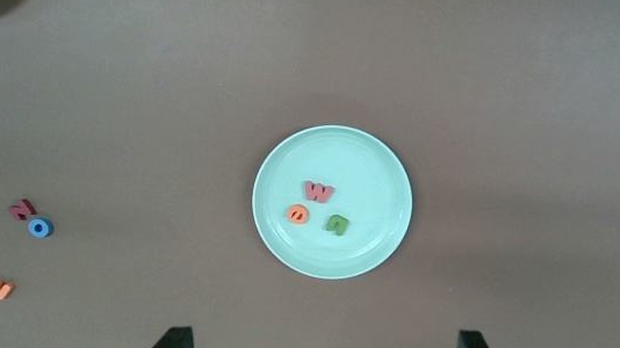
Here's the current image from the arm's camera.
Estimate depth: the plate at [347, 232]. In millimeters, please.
Approximately 592mm.
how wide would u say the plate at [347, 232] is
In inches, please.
Approximately 7.8in.
